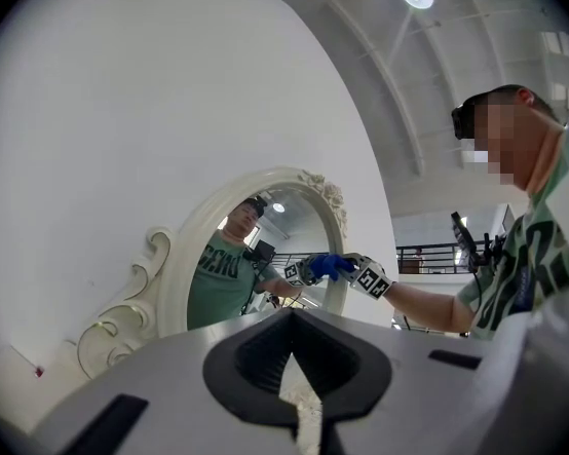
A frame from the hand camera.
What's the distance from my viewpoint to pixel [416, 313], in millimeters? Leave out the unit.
319
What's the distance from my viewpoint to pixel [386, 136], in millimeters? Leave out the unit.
3585
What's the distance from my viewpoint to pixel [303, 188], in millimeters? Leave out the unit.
455
